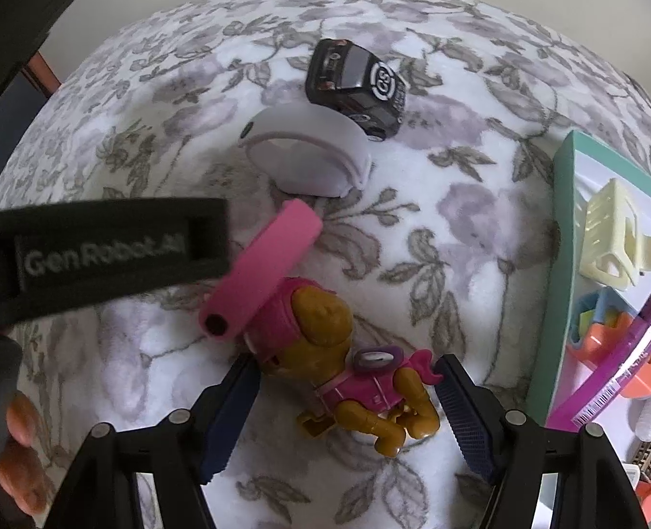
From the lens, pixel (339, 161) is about 12.5cm away.
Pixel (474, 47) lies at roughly 18.5cm from the camera.
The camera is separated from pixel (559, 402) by 9.7cm.
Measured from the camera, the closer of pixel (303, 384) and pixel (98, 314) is pixel (303, 384).
